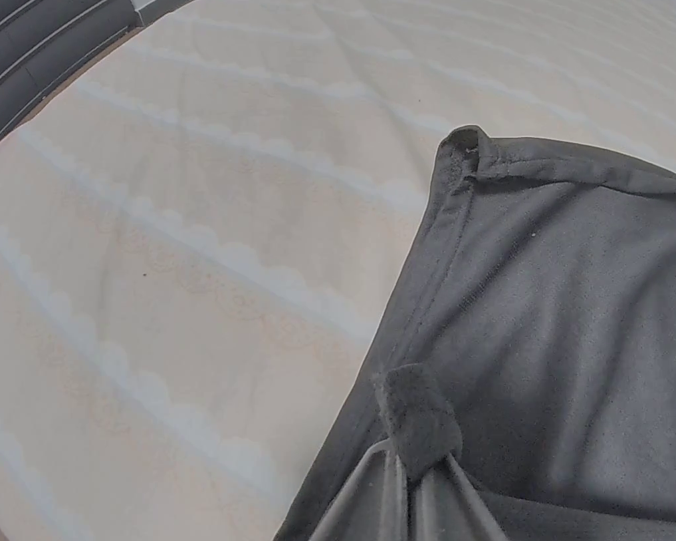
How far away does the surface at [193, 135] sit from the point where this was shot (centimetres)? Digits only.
24.0

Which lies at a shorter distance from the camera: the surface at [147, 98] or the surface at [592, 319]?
surface at [592, 319]

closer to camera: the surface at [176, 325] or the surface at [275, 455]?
surface at [275, 455]

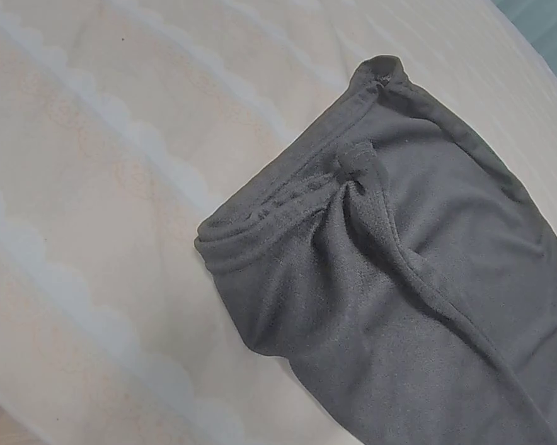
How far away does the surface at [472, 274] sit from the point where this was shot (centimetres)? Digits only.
22.3

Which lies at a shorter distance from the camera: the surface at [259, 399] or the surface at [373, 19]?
surface at [259, 399]

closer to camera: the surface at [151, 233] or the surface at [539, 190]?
surface at [151, 233]

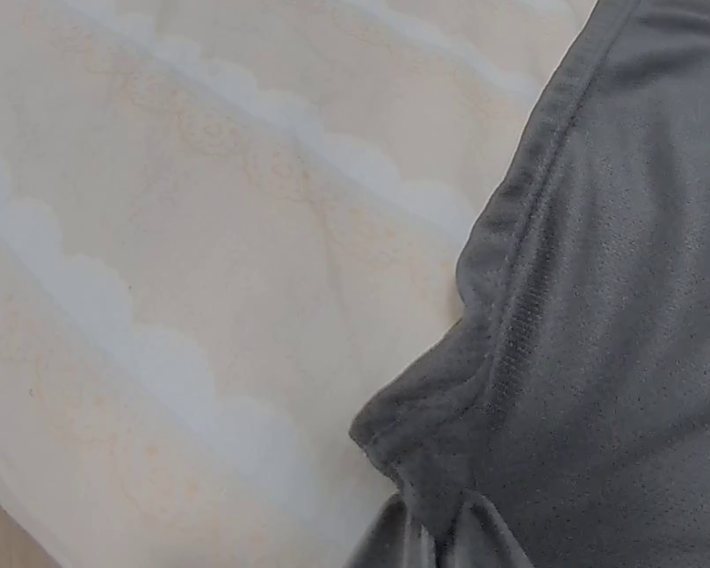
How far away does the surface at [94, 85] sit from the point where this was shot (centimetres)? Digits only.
14.1

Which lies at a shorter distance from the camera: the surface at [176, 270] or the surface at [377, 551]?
surface at [377, 551]

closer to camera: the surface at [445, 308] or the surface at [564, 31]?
surface at [445, 308]

